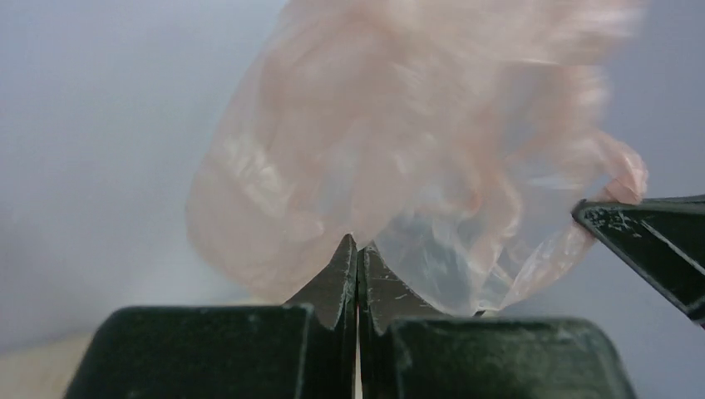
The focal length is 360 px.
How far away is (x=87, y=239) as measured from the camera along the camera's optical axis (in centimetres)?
52.3

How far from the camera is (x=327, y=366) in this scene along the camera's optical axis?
0.170 feet

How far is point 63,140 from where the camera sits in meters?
0.435

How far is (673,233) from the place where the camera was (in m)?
0.212

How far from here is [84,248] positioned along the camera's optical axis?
1.731 feet

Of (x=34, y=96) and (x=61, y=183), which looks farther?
(x=61, y=183)

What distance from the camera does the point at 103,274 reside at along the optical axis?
0.566 m

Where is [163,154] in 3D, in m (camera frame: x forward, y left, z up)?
(0.506, 0.277, 0.064)

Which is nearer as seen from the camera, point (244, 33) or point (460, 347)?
point (460, 347)

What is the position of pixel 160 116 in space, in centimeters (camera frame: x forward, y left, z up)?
(47.5, 26.3, 11.0)

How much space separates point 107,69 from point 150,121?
7.7 cm

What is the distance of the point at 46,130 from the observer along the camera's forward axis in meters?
0.422

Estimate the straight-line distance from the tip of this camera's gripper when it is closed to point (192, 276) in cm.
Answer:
60.5

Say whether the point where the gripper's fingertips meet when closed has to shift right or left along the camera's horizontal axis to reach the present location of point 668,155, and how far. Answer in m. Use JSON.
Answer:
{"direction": "right", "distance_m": 0.572}

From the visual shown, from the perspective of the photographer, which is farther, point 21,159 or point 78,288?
point 78,288

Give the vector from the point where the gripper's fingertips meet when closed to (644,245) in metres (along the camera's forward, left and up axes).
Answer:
(0.070, -0.177, -0.009)

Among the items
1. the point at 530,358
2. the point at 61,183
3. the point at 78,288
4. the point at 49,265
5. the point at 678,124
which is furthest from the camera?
the point at 678,124

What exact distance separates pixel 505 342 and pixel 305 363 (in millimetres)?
19

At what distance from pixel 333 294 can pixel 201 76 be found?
471 mm

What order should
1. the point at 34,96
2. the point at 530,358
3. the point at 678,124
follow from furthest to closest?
the point at 678,124
the point at 34,96
the point at 530,358

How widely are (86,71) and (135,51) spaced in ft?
0.185

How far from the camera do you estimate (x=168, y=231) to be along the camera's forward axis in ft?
1.905

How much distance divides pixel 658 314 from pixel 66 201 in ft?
3.350

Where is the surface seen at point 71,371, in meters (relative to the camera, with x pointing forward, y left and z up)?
(0.555, 0.448, -0.269)

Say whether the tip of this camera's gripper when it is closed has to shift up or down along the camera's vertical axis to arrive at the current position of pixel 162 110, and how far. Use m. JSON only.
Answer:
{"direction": "up", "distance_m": 0.137}

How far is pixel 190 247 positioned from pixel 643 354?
0.897 metres

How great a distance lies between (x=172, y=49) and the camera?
1.430 feet
